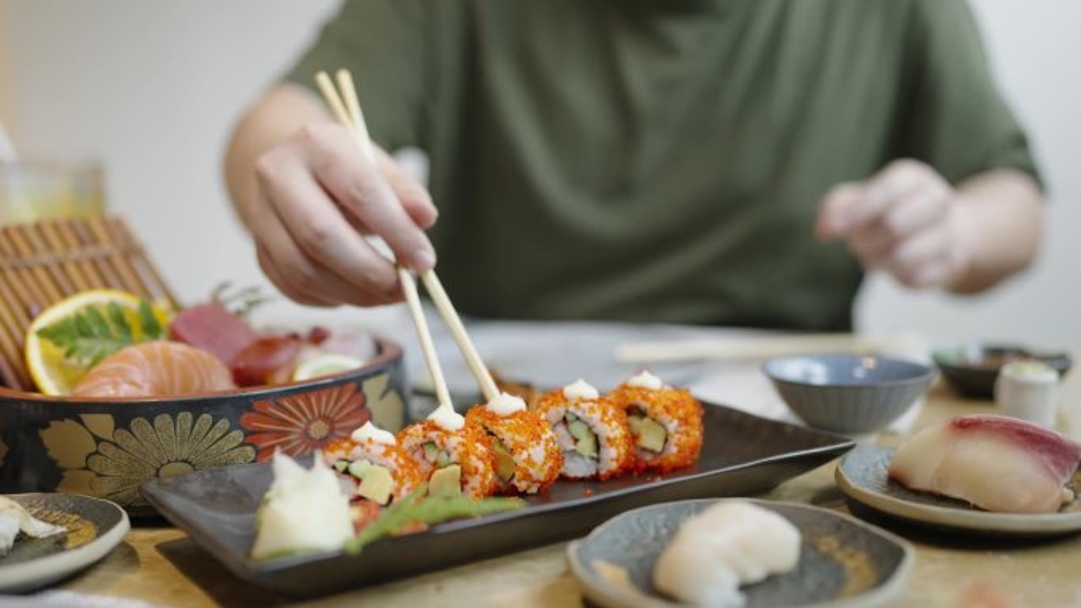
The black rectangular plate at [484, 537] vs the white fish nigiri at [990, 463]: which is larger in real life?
the black rectangular plate
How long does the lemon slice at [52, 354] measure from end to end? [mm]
67 millimeters
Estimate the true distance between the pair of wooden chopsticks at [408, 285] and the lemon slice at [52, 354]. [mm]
194 millimeters
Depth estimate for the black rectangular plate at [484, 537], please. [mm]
688 millimeters
